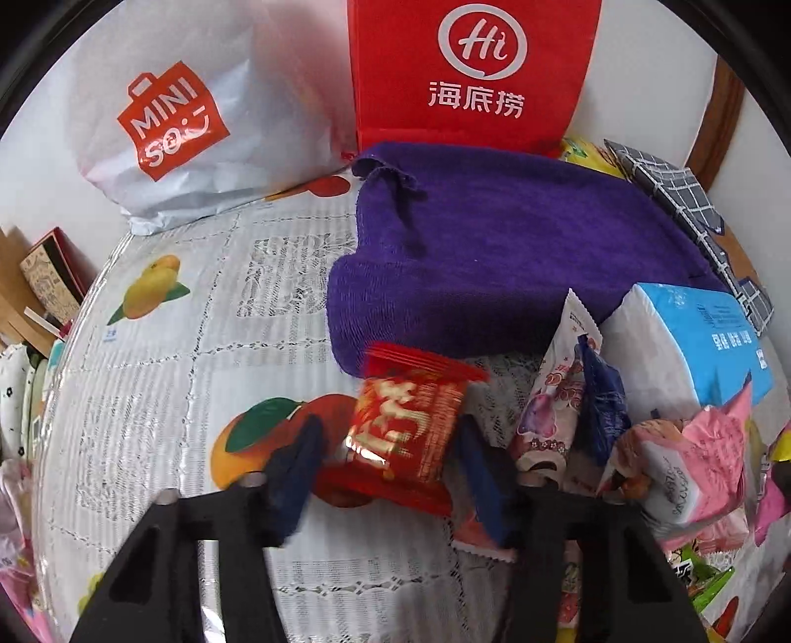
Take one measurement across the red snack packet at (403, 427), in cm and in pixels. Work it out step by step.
True size: about 5.7 cm
Edges: (384, 497), (424, 351)
Size in the image = sqrt((424 - 384)^2 + (497 - 351)^2) = 151 px
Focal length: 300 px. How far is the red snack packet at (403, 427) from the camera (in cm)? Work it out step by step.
Depth = focal length * true size / size in the image = 300 * 5.7 / 151 = 11.3 cm
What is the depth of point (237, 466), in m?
0.116
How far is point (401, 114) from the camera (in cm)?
22.4
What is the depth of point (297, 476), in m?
0.082
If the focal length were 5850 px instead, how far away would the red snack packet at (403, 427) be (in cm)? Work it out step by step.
Depth = focal length * true size / size in the image = 5850 * 5.7 / 151 = 220.8 cm
